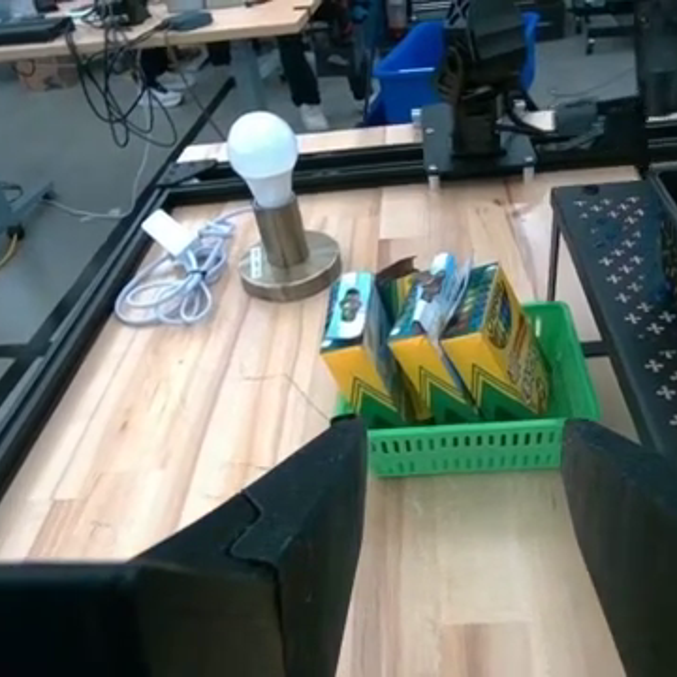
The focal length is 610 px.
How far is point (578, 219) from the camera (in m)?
0.35
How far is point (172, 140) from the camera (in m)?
3.07
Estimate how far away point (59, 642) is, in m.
0.04
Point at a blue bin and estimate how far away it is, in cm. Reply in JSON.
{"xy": [405, 68], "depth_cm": 186.0}
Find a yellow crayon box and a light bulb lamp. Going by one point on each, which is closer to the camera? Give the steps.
Yellow crayon box: at (356, 354), depth ≈ 34.2 cm
Light bulb lamp: at (288, 269), depth ≈ 56.2 cm
Comparison: 34.2 < 56.2
Closer to the camera: yellow crayon box
